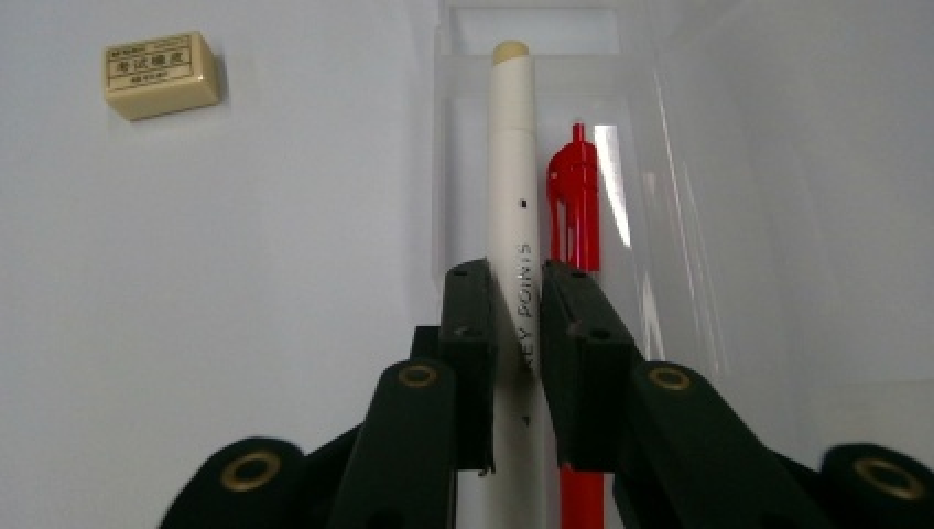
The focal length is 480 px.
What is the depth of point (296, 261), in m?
0.152
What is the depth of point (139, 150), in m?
0.164
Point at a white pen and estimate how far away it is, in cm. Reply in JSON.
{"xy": [512, 155], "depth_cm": 9.8}
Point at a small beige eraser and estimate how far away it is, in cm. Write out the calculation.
Location: (161, 73)
Opposite edges: (153, 41), (167, 112)
Size in pixels = √((167 - 153)² + (112 - 41)²) = 72 px
Actual size ≈ 2.4 cm
Depth = focal length · actual size / size in pixels = 480 · 2.4 / 72 = 16.0 cm
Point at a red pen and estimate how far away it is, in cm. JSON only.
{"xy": [576, 199], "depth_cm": 14.7}
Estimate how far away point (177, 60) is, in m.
0.161
